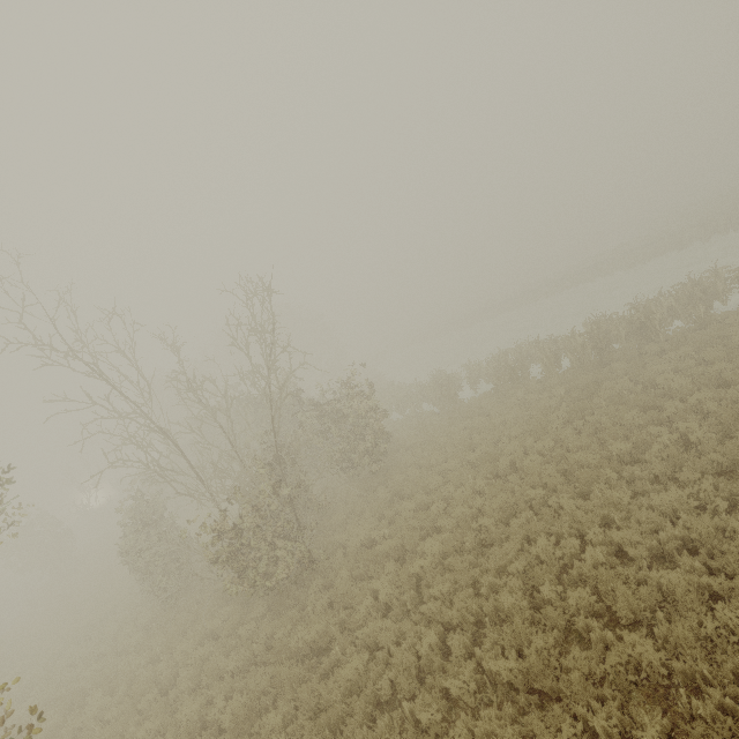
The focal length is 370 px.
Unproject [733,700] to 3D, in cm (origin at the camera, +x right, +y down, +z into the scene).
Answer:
(479, 435, 486)

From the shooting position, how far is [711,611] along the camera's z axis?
19.6 ft

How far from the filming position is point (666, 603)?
6402mm

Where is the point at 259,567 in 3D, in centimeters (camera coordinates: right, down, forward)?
(-315, 566, 1056)

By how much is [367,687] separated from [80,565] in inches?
1239

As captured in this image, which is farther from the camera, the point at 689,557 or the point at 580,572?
the point at 580,572

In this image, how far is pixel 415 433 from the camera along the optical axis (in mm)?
19938

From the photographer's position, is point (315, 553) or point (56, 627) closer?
point (315, 553)

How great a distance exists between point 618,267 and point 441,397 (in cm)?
2800

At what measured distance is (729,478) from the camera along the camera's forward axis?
7.45 meters

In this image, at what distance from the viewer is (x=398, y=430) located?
843 inches

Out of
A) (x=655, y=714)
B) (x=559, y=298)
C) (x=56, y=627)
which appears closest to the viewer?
(x=655, y=714)

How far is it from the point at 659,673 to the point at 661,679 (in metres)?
0.24

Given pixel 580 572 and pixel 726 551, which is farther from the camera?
pixel 580 572

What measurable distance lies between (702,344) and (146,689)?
2133 cm

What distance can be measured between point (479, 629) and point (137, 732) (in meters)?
8.61

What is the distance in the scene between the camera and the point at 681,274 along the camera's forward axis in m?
26.5

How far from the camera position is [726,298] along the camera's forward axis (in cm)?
1677

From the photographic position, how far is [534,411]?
15.2 m

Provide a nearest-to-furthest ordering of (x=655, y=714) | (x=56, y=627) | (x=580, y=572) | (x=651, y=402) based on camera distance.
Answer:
(x=655, y=714) → (x=580, y=572) → (x=651, y=402) → (x=56, y=627)

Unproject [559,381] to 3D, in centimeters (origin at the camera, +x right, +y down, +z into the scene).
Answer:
(842, 54, 1638)
